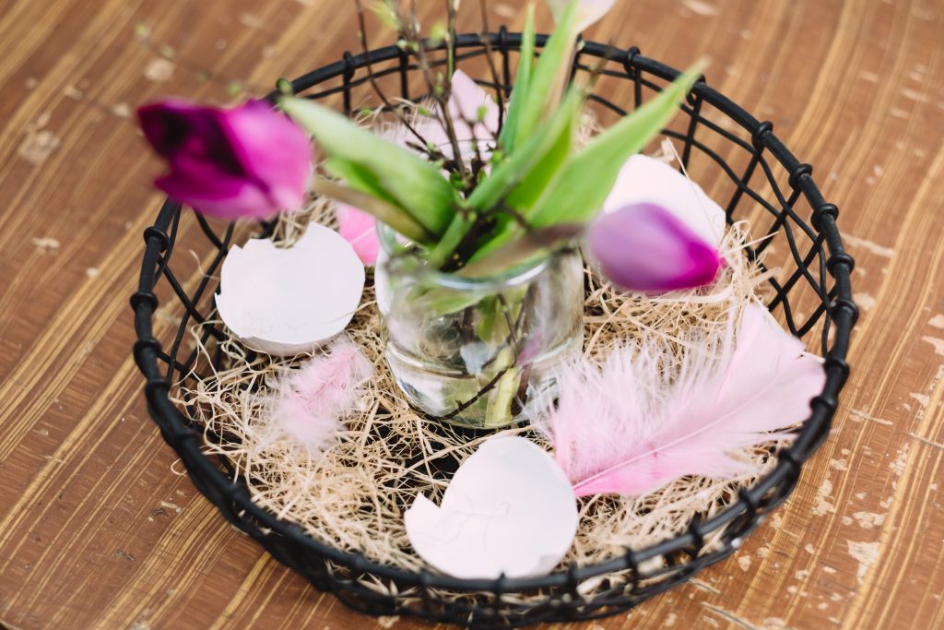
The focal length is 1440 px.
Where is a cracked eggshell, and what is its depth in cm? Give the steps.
Location: (499, 514)
Edge pixels: (414, 548), (571, 485)
Span in pixels = sqrt((571 - 414)^2 + (548 - 485)^2) = 169 px
Physical span ≈ 5.7 cm
Distance from the camera = focal length * physical span / span in pixels = 1440 * 5.7 / 169 = 48.6 cm
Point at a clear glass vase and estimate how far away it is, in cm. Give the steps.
Location: (478, 335)
Edge pixels: (388, 337), (583, 330)
Span in pixels = sqrt((583 - 388)^2 + (337 - 330)^2) = 195 px
Physical span ≈ 6.5 cm
Distance from the camera = focal length * physical span / span in pixels = 1440 * 6.5 / 195 = 48.0 cm
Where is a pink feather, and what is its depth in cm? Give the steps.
Location: (679, 407)
Edge pixels: (555, 446), (821, 364)
Span in pixels = sqrt((821 - 555)^2 + (446 - 364)^2) = 278 px
Physical span ≈ 9.7 cm
Distance from the camera = focal length * physical span / span in pixels = 1440 * 9.7 / 278 = 50.2 cm
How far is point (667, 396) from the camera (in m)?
0.510
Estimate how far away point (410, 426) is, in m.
0.529
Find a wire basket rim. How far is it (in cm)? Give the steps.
Location: (567, 577)
Edge pixels: (154, 419), (856, 311)
Span in pixels = sqrt((856 - 154)^2 + (419 - 311)^2) = 710 px
Physical span ≈ 23.3 cm
Distance from the camera = focal length * physical span / span in pixels = 1440 * 23.3 / 710 = 47.3 cm
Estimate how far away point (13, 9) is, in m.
0.670
